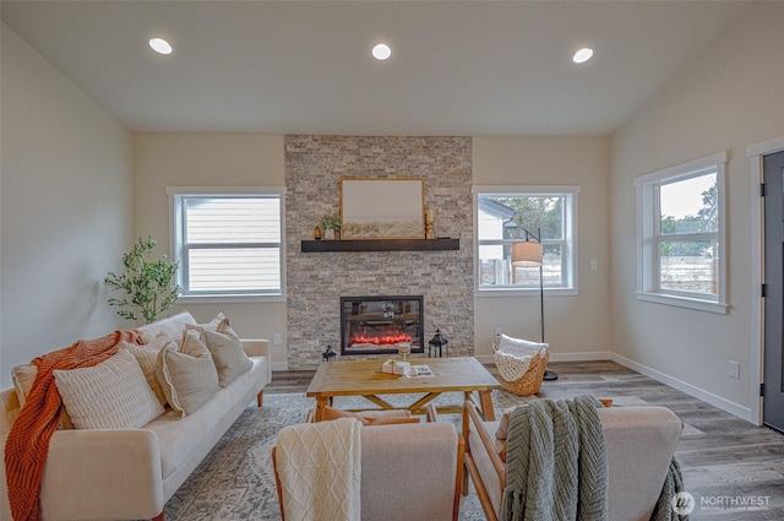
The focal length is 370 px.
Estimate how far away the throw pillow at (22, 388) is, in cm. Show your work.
Edge pixels: (15, 366), (23, 406)
Actual span ≈ 18.4 cm
Apparent span = √((23 - 15)² + (406 - 366)²) = 41 px
Distance from the camera = focal length · actual span / apparent span = 370 · 18.4 / 41 = 166.0 cm
